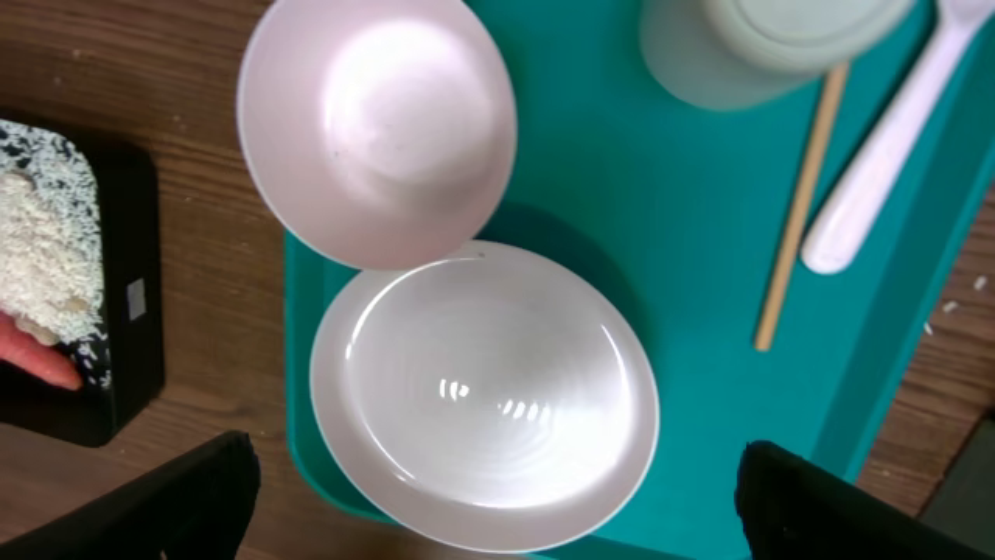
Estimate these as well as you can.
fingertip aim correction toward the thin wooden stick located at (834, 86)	0.14 m to the right, 0.05 m up.
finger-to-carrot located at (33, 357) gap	0.37 m.
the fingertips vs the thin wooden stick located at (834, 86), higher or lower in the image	Lower.
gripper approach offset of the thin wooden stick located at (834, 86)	0.15 m.
